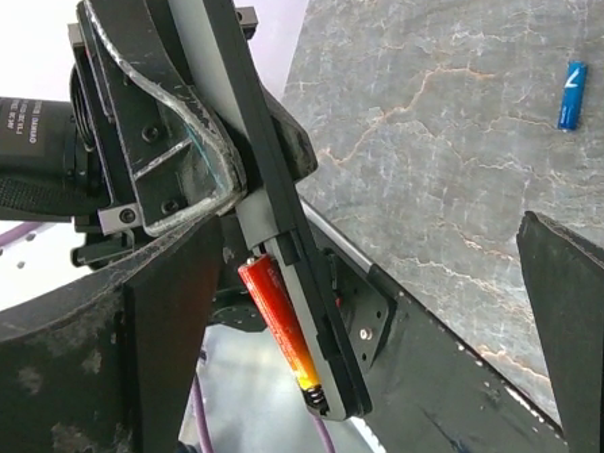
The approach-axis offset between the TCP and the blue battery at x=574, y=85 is 6 inches.
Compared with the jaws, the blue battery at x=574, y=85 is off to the right.
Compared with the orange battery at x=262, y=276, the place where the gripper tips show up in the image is higher.
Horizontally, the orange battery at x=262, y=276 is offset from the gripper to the left.
